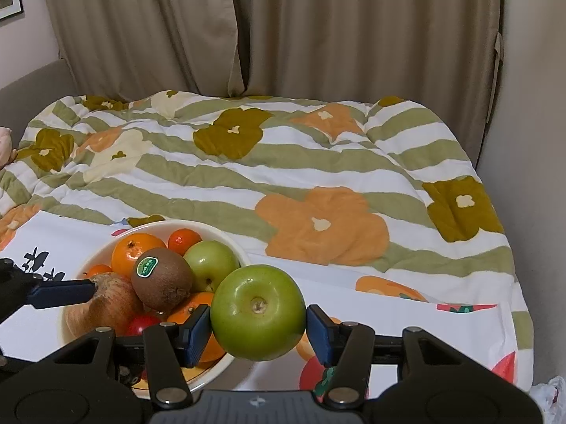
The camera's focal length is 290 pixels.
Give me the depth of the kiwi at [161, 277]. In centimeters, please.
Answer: 20.8 cm
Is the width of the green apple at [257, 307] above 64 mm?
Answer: no
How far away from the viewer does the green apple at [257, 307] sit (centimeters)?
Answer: 12.9 cm
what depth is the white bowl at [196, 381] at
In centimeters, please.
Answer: 19.3 cm
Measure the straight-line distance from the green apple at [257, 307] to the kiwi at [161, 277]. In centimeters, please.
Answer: 10.6 cm
